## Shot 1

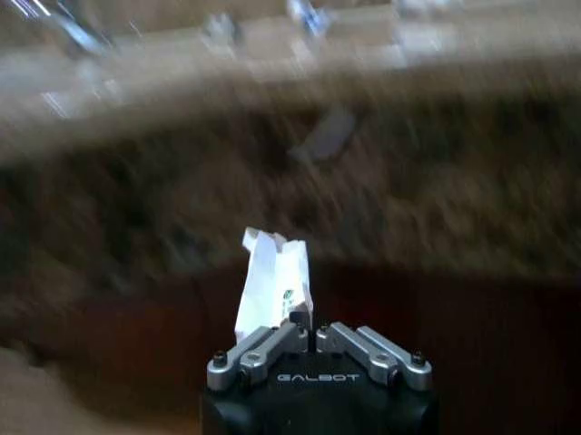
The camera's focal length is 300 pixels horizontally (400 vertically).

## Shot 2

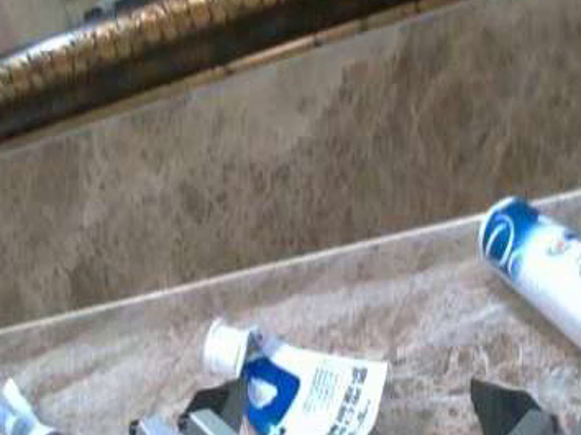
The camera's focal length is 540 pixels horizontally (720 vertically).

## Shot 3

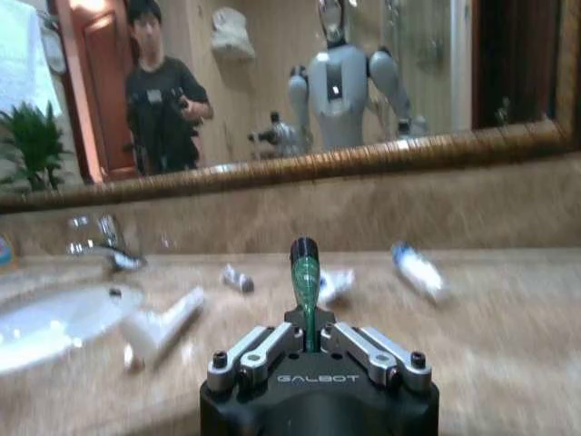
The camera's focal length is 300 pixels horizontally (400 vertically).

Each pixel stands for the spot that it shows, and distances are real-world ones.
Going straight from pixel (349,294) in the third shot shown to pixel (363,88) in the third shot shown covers 1.038 metres.
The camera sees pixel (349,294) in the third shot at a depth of 0.512 metres.
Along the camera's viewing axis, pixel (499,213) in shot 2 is 0.314 metres out.
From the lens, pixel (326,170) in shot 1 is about 0.367 metres away.
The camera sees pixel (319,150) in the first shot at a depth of 0.359 metres.
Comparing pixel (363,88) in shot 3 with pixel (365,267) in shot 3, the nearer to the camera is pixel (365,267) in shot 3.
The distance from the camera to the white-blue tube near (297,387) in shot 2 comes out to 0.311 metres.
